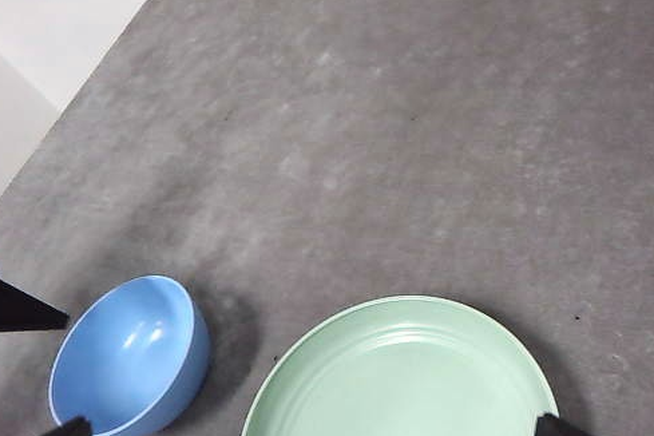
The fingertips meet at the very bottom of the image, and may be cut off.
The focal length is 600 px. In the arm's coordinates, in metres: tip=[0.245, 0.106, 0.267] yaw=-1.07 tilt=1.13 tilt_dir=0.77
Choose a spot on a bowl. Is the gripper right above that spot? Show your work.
Bowl: at (129, 357)
Where the gripper would land: below the image
Error right in the image ≈ -0.293 m
Error up in the image ≈ 0.223 m
Image right, in the arm's axes = (cos(yaw), sin(yaw)) = (cos(-1.07), sin(-1.07)) = (0.480, -0.877)
Image up, in the arm's axes = (-sin(yaw), cos(yaw)) = (0.877, 0.480)
Move = error right × image right + error up × image up = -0.293 × (0.480, -0.877) + 0.223 × (0.877, 0.480) = (0.055, 0.364) m
Target = tip + move = (0.245, 0.106) + (0.055, 0.364) = (0.300, 0.470) m
Distance to move = √(0.055² + 0.364²) = 0.368 m
Lined up (within 0.02 m)? 0.368 ≥ 0.02, so no
